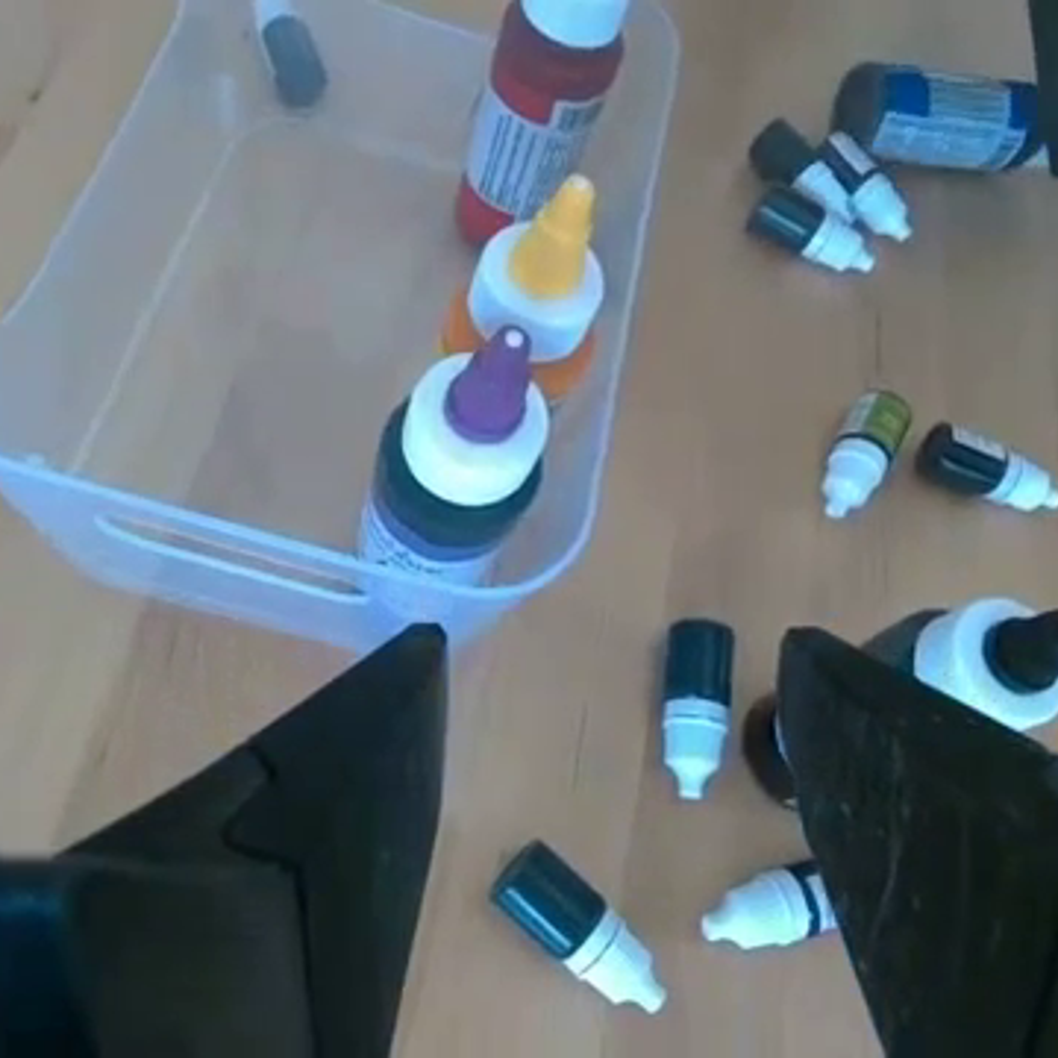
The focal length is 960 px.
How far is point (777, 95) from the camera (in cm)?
39.3
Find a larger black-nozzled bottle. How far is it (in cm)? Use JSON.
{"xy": [994, 650], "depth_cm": 19.0}
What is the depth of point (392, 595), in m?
0.20
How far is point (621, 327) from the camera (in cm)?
22.2
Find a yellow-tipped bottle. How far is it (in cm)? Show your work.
Position in the image: (536, 289)
Edge pixels: (484, 251), (602, 304)
Apparent size = sqrt((602 - 484)^2 + (304 - 251)^2) = 129 px
Physical size: about 2.7 cm
Depth = focal length * physical size / apparent size = 960 * 2.7 / 129 = 20.1 cm
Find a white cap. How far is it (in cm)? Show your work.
Position in the image: (692, 718)
Edge pixels: (695, 697), (695, 797)
Apparent size = 797 - 697 = 100 px
Physical size: about 2.6 cm
Depth = focal length * physical size / apparent size = 960 * 2.6 / 100 = 25.0 cm
